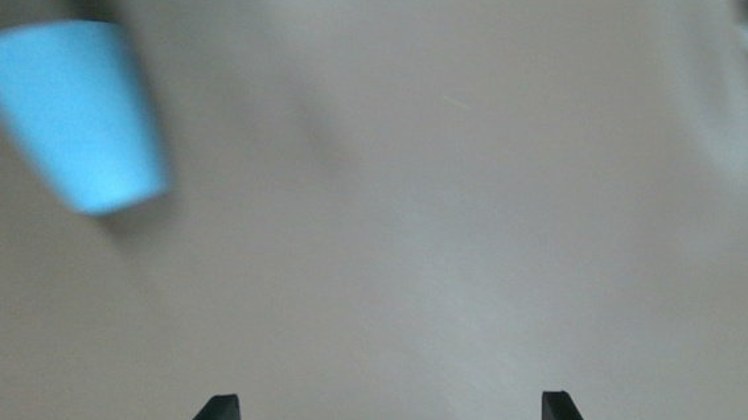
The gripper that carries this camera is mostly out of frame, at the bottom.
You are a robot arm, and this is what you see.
Wrist camera up/down from the gripper axis toward the small light-blue tapered plastic cup: Up
sideways offset of the small light-blue tapered plastic cup from fingertips: Left by 0.203 metres
forward distance from the jaw tips along the approach axis to the small light-blue tapered plastic cup: 0.162 metres
